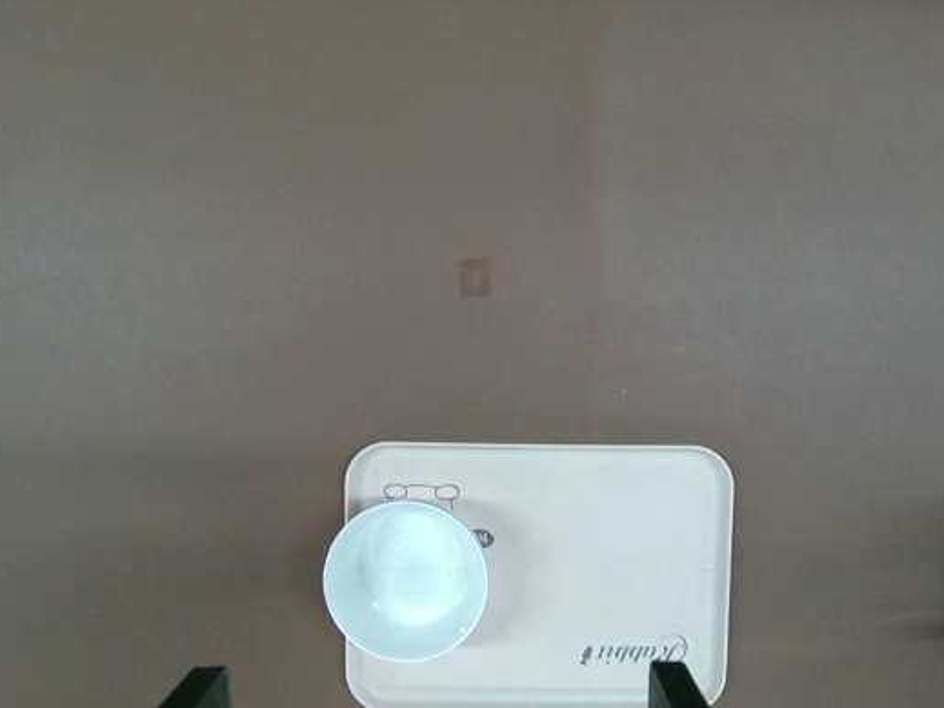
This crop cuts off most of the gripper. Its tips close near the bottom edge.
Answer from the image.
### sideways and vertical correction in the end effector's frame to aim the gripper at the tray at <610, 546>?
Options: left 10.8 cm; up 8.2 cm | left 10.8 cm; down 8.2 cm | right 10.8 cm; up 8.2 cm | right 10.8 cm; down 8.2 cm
right 10.8 cm; down 8.2 cm

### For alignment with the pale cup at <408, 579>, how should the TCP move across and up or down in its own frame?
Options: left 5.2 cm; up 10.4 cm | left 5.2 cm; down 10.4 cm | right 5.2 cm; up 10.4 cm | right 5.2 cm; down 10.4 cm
left 5.2 cm; down 10.4 cm

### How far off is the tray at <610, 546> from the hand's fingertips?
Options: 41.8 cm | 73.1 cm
41.8 cm

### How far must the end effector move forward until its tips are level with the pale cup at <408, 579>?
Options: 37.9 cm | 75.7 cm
37.9 cm

